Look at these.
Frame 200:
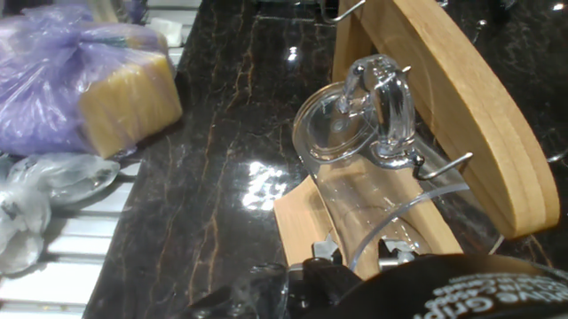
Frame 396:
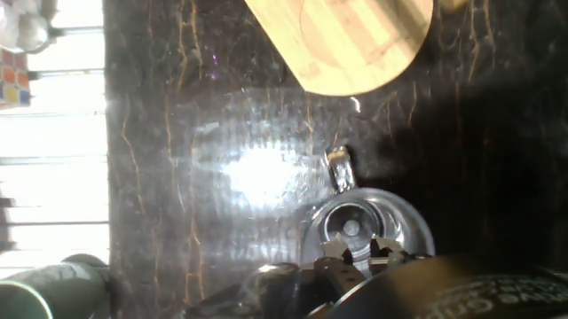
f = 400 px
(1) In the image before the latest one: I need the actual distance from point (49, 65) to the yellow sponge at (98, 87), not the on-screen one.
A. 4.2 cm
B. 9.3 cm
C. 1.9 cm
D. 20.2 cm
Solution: A.
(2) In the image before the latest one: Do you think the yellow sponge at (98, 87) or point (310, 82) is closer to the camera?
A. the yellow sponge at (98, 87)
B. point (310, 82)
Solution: A.
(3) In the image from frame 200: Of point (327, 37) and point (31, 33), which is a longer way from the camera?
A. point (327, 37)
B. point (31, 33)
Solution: A.
